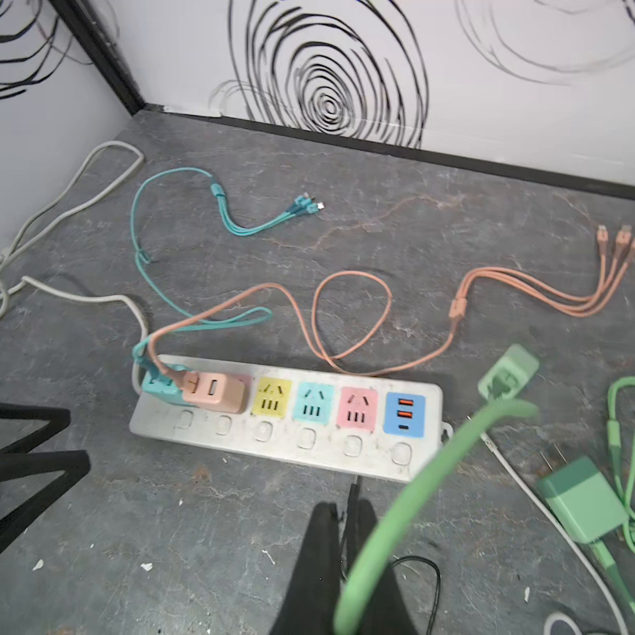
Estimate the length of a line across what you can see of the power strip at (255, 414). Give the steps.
Real span ≈ 29.8 cm
Opposite edges: (138, 401), (441, 435)
Span in pixels = √((441 - 138)² + (435 - 401)²) = 305 px
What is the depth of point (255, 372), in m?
0.355
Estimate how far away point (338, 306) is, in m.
0.405
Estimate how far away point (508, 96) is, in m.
0.412
